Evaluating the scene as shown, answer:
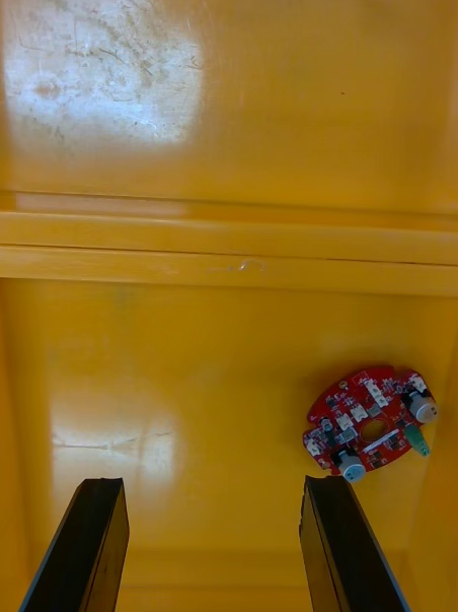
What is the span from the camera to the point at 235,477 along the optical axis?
0.962ft

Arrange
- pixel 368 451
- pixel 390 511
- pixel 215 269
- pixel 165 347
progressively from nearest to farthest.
pixel 215 269, pixel 165 347, pixel 368 451, pixel 390 511

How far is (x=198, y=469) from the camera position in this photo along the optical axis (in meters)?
0.29

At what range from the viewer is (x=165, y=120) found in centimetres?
22.1

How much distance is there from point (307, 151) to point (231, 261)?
95 mm

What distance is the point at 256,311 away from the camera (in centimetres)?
25.6

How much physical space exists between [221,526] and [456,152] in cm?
30.3

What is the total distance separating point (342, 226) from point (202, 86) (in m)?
0.11

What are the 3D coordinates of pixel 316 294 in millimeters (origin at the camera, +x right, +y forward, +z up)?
(56, 255, 7)

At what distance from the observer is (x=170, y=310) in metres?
0.25

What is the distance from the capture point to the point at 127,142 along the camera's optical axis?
22.3 centimetres

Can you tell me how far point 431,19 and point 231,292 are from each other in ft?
0.61

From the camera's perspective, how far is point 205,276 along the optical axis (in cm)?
18.3

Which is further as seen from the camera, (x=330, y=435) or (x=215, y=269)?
(x=330, y=435)

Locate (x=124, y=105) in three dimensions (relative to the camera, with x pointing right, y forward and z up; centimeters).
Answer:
(-5.8, 21.7, 11.2)

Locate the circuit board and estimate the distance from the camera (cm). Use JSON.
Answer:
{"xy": [371, 423], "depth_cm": 28.1}

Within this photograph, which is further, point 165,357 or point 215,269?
point 165,357

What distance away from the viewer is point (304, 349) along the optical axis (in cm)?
26.6
